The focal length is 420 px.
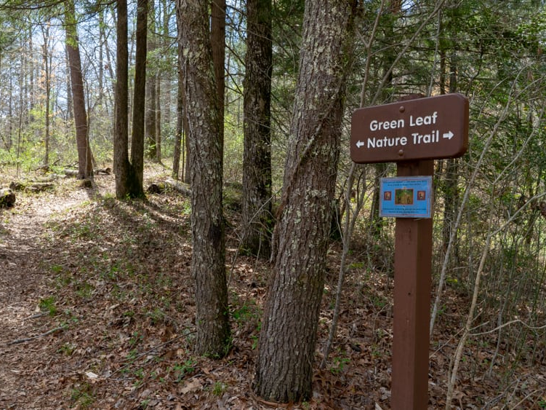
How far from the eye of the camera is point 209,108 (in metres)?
4.34

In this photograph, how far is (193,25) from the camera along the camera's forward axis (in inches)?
167

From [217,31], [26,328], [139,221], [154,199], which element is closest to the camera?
[26,328]

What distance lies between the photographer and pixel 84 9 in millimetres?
9302

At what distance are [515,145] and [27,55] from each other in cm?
2593

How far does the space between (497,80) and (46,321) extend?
7600 millimetres

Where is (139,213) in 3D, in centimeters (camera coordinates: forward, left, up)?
(1089, 350, -21)

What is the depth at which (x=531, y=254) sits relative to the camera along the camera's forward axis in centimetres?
572

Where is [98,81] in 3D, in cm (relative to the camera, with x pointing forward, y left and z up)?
(2372, 1006, 709)

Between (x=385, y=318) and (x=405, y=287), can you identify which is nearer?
(x=405, y=287)

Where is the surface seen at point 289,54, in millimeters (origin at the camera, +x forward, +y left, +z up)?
(7135, -268, 2504)

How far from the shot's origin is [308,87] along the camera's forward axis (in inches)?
141

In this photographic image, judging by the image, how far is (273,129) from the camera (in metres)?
7.41

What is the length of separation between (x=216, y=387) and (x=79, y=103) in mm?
14684

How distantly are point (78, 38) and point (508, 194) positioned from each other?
1513cm

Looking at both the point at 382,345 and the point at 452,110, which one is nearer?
the point at 452,110

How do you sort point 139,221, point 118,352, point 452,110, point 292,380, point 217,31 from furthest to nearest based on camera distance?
point 139,221
point 217,31
point 118,352
point 292,380
point 452,110

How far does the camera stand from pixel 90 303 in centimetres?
659

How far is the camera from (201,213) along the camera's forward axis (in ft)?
14.5

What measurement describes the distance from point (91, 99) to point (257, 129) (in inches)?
796

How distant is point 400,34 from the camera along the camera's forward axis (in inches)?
250

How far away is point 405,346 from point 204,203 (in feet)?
8.06

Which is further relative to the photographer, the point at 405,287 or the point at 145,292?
the point at 145,292
